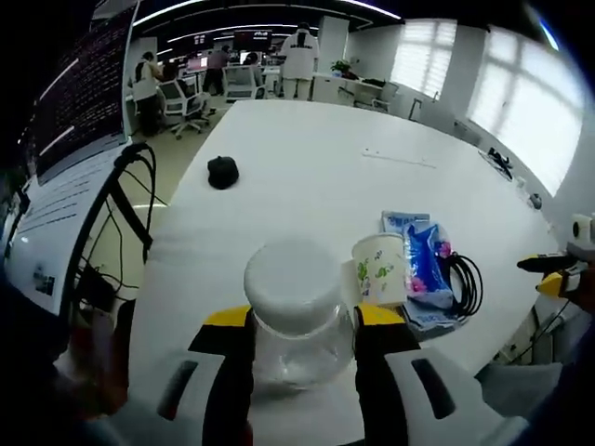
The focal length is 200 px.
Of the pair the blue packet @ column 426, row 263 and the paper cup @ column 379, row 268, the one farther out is the blue packet.
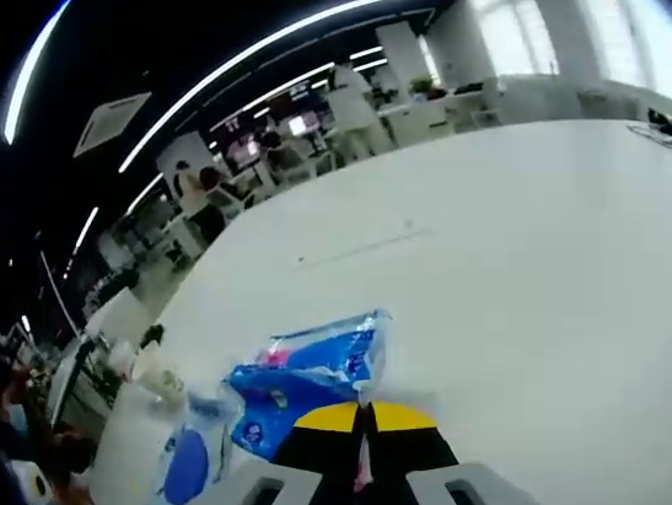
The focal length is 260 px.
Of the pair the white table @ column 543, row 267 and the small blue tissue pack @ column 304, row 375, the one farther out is the white table.
